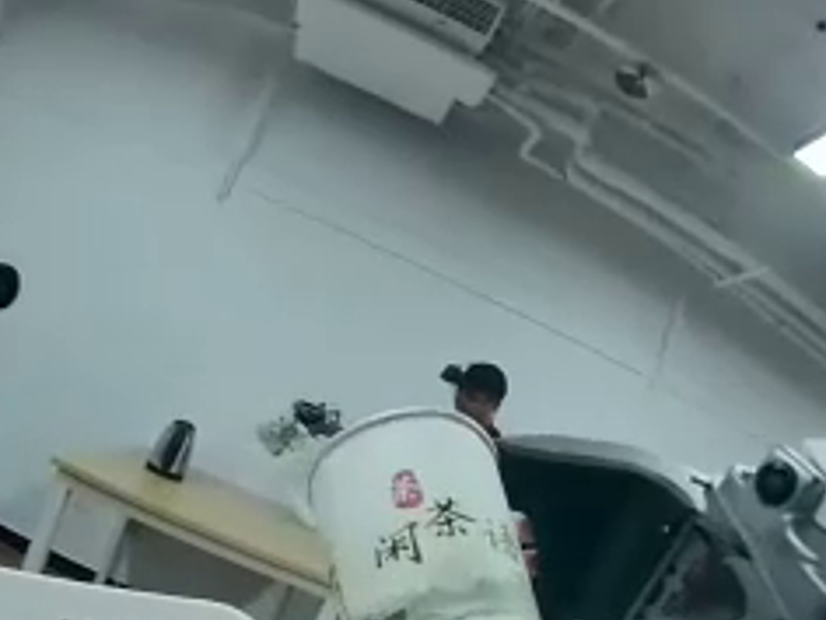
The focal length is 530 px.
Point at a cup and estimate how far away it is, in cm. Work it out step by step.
Position in the image: (407, 495)
Endpoints: (338, 593), (519, 540)
Apparent size = √((519 − 338)² + (593 − 540)²) = 189 px
Real size ≈ 5.5 cm
Distance = focal length × real size / apparent size = 530 × 5.5 / 189 = 15.4 cm
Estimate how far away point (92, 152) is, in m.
2.457
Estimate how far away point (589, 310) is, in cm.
288.6
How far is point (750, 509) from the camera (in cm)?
17.7
